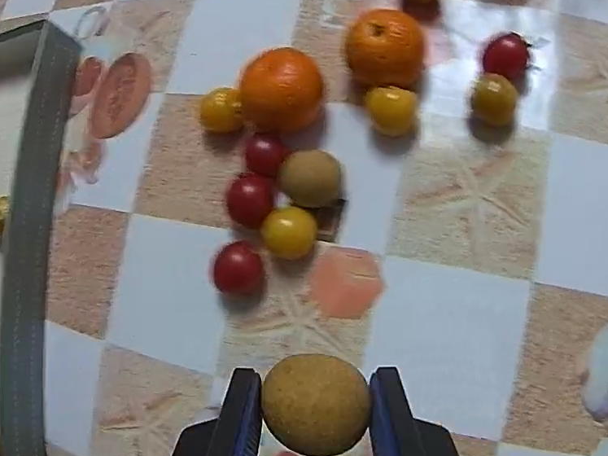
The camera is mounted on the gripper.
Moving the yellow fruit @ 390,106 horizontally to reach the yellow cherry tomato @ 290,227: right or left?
Left.
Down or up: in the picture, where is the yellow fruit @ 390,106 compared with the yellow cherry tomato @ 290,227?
Up.
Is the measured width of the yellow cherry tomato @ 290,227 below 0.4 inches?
Nope.
